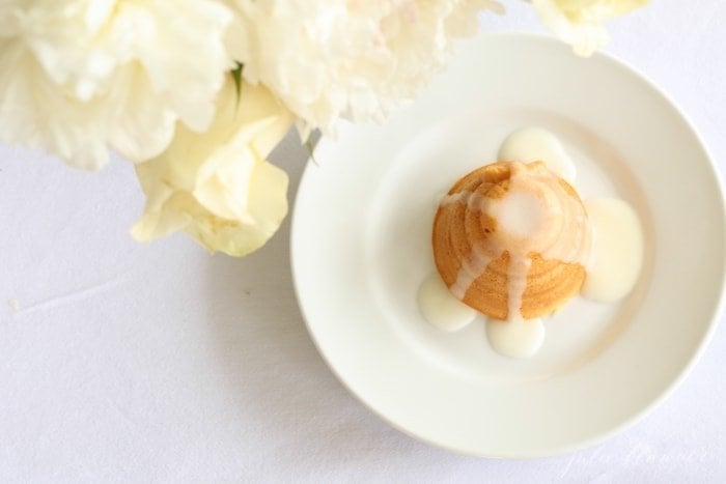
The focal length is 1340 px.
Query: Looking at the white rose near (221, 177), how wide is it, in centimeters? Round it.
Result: 8cm
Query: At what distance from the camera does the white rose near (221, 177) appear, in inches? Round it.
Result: 21in
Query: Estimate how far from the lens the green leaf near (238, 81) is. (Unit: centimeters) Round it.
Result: 54cm
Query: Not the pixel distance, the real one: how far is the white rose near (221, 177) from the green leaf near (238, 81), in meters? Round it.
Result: 0.04m
